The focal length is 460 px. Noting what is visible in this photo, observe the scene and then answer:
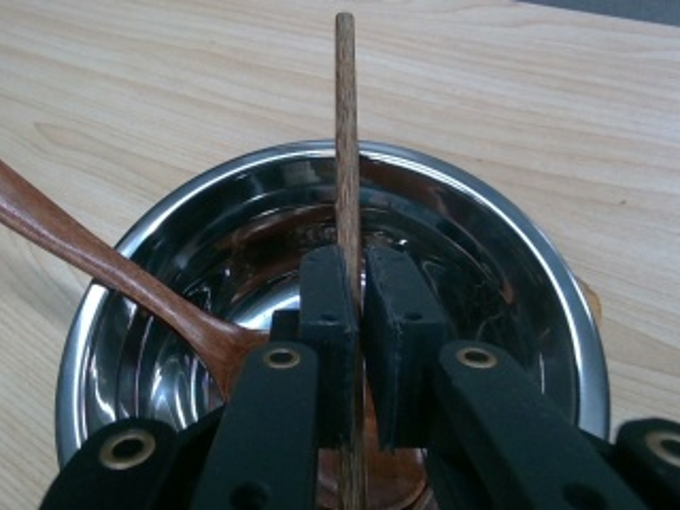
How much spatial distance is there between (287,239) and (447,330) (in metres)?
0.093

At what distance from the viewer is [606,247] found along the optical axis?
0.602 feet

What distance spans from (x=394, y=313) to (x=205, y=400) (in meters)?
0.092

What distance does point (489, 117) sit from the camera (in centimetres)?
22.2

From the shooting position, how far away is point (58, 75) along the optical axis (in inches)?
10.19

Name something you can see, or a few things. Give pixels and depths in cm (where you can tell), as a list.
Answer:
- wooden spoon (24, 209): 12.2 cm
- steel bowl (521, 256): 12.9 cm
- wooden chopstick (345, 137)

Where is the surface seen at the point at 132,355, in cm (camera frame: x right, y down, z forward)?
(-5.9, 2.9, 12.7)

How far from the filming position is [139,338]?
0.130 meters

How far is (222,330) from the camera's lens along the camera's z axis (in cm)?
12.7

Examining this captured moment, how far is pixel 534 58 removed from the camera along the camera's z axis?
24.2cm

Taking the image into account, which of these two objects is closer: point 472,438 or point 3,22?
point 472,438

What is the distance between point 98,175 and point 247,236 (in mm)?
110

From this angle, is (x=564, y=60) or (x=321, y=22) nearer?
(x=564, y=60)

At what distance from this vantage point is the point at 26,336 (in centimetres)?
17.4

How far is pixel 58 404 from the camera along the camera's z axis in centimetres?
11.1

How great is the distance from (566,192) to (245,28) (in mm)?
199

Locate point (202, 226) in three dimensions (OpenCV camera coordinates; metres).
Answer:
(-0.044, -0.009, 0.147)

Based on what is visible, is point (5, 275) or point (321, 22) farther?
point (321, 22)
